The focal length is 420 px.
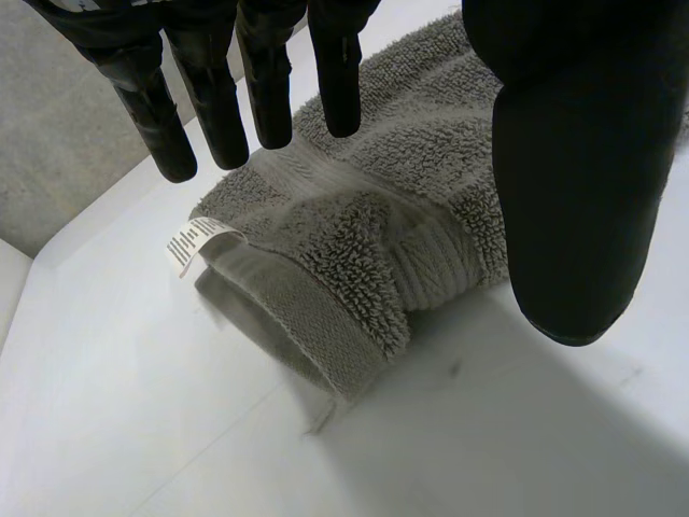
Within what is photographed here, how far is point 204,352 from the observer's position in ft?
0.797

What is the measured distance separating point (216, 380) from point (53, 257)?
451 millimetres

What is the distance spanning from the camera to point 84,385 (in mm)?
292

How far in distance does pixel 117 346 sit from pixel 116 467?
107mm

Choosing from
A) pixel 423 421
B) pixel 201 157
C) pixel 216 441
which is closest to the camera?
pixel 423 421

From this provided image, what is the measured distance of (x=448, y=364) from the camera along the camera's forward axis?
0.158m

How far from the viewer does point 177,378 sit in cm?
24.0

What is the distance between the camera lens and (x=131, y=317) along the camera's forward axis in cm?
32.1

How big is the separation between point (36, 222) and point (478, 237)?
66.0 cm

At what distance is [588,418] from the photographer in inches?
4.94

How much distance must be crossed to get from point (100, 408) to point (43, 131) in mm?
467

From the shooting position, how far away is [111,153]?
23.63 inches

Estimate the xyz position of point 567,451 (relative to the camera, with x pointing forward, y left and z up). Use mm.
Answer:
(122, -65, -55)

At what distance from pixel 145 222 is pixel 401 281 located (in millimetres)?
370

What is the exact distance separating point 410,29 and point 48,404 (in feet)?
1.453

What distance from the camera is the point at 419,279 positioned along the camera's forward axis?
157 millimetres

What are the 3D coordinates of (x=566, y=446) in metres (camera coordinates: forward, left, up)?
(0.123, -0.065, -0.054)

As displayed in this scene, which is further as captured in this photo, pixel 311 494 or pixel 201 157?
pixel 201 157

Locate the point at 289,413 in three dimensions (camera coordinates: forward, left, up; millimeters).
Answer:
(182, 24, -65)

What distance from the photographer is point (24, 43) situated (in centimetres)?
50.9

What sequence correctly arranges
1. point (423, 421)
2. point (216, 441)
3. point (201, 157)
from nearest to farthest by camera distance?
1. point (423, 421)
2. point (216, 441)
3. point (201, 157)

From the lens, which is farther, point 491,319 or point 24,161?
point 24,161

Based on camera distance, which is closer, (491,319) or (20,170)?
(491,319)
